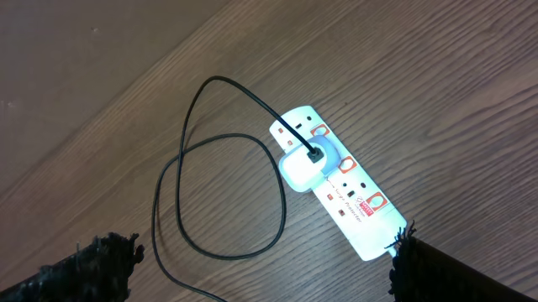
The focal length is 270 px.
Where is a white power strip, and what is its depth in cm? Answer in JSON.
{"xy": [363, 212], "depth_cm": 31.1}
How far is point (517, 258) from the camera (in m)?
0.28
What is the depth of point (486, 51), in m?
0.33
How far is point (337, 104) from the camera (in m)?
0.38
